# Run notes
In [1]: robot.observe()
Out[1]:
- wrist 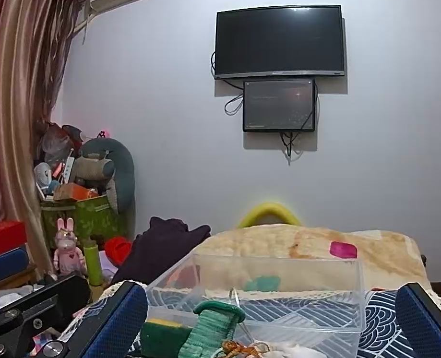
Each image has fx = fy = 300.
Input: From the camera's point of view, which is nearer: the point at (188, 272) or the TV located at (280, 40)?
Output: The point at (188, 272) sits closer.
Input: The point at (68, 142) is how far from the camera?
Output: Approximately 1.89 meters.
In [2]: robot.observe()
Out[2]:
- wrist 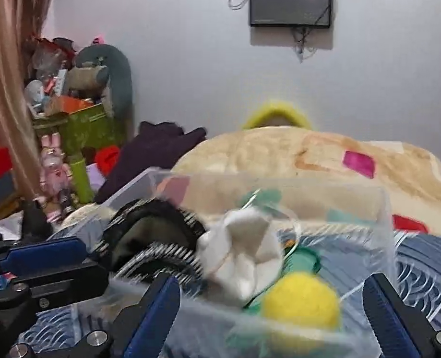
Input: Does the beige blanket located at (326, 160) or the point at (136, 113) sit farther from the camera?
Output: The point at (136, 113) is the more distant one.
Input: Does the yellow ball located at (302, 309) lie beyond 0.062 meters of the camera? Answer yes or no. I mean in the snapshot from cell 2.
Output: Yes.
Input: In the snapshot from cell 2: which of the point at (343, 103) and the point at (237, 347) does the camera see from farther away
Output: The point at (343, 103), it's more distant.
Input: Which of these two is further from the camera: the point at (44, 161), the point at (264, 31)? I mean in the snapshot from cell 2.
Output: The point at (264, 31) lies farther out.
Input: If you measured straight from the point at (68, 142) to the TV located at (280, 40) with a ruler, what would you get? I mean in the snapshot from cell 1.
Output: That's roughly 1.52 meters.
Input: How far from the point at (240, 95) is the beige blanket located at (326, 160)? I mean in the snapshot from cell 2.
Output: approx 0.97 meters
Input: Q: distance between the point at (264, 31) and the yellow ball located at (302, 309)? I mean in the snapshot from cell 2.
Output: They're about 1.47 meters apart.
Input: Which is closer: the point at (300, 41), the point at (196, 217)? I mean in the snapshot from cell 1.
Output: That's the point at (300, 41).
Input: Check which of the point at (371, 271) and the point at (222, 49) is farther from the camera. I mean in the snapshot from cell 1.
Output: Farther: the point at (222, 49)
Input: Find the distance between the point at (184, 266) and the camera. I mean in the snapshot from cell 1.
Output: Approximately 0.42 meters.
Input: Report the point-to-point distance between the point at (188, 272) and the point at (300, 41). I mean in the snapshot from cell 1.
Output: About 1.45 meters apart.
